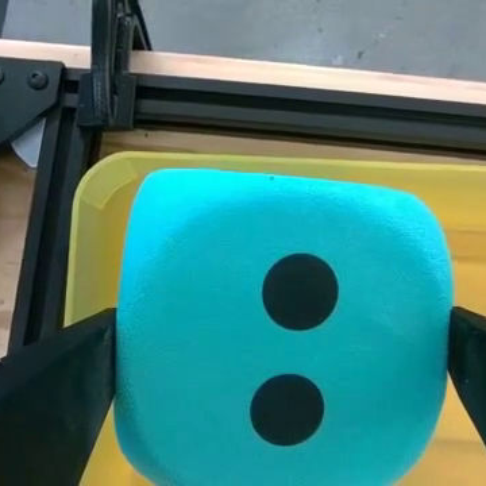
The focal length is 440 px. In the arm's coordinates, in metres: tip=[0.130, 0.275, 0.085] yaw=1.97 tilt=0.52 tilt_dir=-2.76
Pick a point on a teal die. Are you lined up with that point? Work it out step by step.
Teal die: pixel (281, 343)
Spot straight below the gripper: (285, 323)
Offset right in the image ~ -0.002 m
Offset up in the image ~ -0.005 m
Image right, in the arm's axes = (cos(yaw), sin(yaw)) = (cos(1.97), sin(1.97)) = (-0.389, 0.921)
Image up, in the arm's axes = (-sin(yaw), cos(yaw)) = (-0.921, -0.389)
Move = offset right * image right + offset up * image up = -0.002 * (-0.389, 0.921) + (-0.005) * (-0.921, -0.389) = (0.005, 0.000) m
Goal = tip + move = (0.130, 0.275) + (0.005, 0.000) = (0.135, 0.275) m
Length of the move = sqrt(0.005**2 + 0.000**2) = 0.005 m
Lined up (within 0.02 m)? 0.005 < 0.02, so yes
